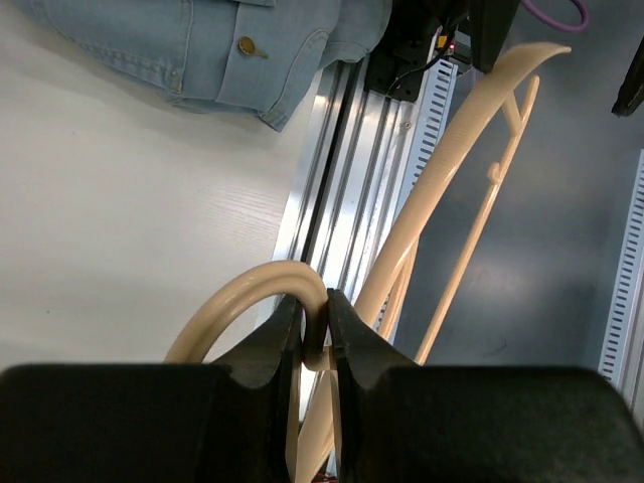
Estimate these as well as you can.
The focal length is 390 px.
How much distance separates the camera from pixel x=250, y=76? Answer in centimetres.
37.3
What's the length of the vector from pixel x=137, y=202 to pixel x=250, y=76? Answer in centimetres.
17.7
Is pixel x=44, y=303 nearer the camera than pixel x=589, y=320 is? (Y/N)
Y
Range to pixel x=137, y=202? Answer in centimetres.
41.4
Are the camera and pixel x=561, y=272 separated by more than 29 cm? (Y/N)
Y
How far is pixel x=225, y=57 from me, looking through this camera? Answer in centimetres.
36.5
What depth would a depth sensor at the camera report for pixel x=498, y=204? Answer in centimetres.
53.5
